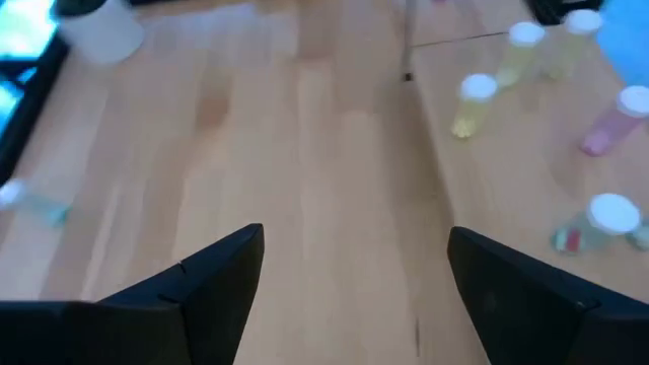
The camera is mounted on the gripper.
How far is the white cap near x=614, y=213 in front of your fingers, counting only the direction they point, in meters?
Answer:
0.092 m forward.
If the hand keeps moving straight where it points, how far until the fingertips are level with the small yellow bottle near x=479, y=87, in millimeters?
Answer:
Roughly 182 mm.
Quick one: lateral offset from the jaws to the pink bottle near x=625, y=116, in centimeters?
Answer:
21.4 cm right, more or less.
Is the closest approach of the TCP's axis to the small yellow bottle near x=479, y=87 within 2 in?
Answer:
No.
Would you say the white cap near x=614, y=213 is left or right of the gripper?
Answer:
It's right for the white cap near x=614, y=213.
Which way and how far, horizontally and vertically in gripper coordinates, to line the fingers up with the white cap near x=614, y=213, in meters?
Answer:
It's 0.172 m right and 0.031 m down in the gripper's frame.
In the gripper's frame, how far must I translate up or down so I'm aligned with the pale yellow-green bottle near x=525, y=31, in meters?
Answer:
It's 0.086 m up in the gripper's frame.
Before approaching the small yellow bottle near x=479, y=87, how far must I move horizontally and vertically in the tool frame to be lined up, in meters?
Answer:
Go 0.113 m right and 0.040 m up.
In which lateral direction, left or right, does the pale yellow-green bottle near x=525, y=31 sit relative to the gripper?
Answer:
Right, that's it.
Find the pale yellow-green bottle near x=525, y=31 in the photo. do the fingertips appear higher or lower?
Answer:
In the photo, the fingertips appear lower than the pale yellow-green bottle near x=525, y=31.
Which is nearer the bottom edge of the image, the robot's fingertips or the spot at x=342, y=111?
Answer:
The robot's fingertips are closer to the bottom edge than the spot at x=342, y=111.
